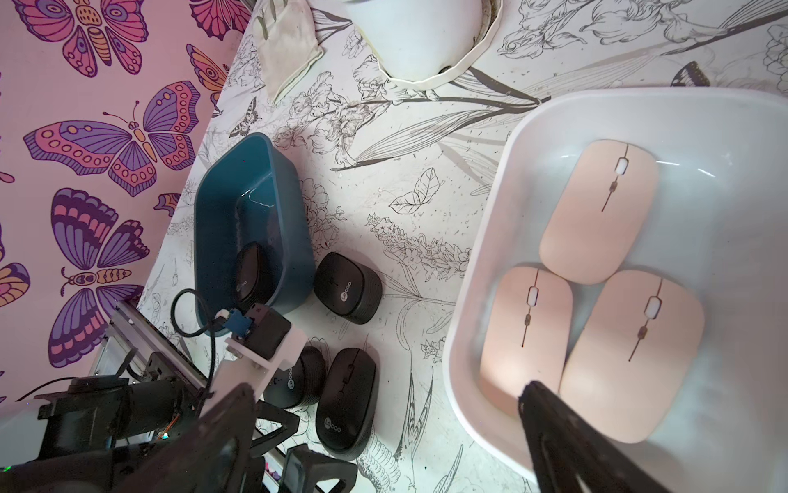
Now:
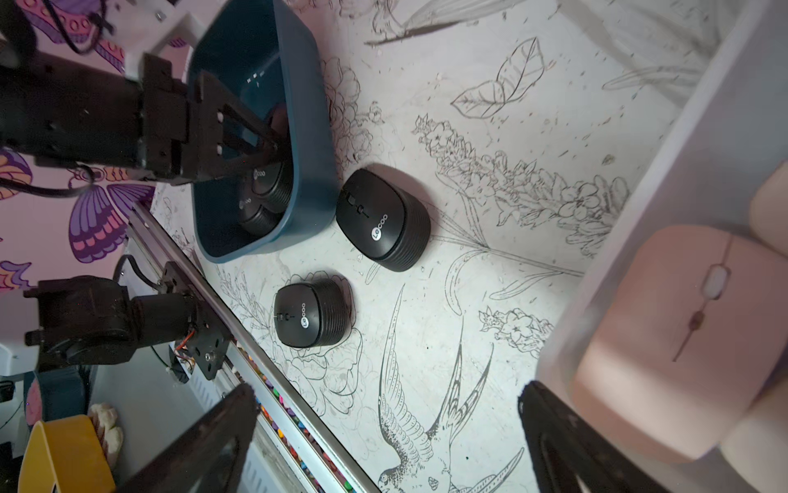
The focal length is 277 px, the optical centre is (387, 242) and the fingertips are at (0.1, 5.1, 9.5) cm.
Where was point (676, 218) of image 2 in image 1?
[512, 264]
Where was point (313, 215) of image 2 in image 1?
[296, 289]
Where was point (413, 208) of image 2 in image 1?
[369, 275]
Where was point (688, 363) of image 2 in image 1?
[529, 346]
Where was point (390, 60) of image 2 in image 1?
[348, 180]
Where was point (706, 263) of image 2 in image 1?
[527, 286]
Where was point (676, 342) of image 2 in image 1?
[521, 335]
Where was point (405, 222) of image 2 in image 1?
[364, 286]
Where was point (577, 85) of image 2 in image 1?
[457, 193]
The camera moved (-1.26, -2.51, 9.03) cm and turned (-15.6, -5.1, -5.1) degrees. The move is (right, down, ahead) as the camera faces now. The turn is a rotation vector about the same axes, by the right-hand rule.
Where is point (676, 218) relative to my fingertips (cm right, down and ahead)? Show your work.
Match in image 1: (512, 264)
Lens distortion: small
With the camera's turn undone = (512, 264) rotated by (15.6, 5.1, 5.1) degrees = (545, 200)
Disparity in x = 545 - 676 = -131 px
Pixels from centre = 545 - 387 = 158 px
Depth = (focal length * move right - pixels from centre * move ahead) / disparity = (277 * (-1.26) - 158 * 9.03) / (-131) = (-349.02 - 1426.74) / (-131) = -1775.76 / (-131) = 13.6 cm
Right of the camera = (x - centre x) * depth / focal length = (676 - 387) * 13.6 / 277 = 14.2 cm
Down from the camera = (y - centre y) * depth / focal length = (218 - 242) * 13.6 / 277 = -1.2 cm
Offset = (right, down, depth) - fingertips = (14.2, -1.2, 13.6) - (0.1, 5.1, 9.5) = (14.1, -6.3, 4.1) cm
Between the fingers? no
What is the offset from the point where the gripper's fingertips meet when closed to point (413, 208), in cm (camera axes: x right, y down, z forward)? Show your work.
Match in image 1: (369, 275)
Lens distortion: small
With the camera's turn undone = (369, 275) rotated by (15.6, 5.1, 5.1) degrees = (394, 199)
Disparity in x = 394 - 413 = -19 px
Pixels from centre = 394 - 387 = 7 px
Depth = (focal length * move right - pixels from centre * move ahead) / disparity = (277 * (-1.26) - 7 * 9.03) / (-19) = (-349.02 - 63.21) / (-19) = -412.23 / (-19) = 21.7 cm
Right of the camera ~ 2.1 cm
Down from the camera ~ -2.5 cm
Offset = (right, down, depth) - fingertips = (2.1, -2.5, 21.7) - (0.1, 5.1, 9.5) = (2.0, -7.6, 12.2) cm
Between the fingers? no
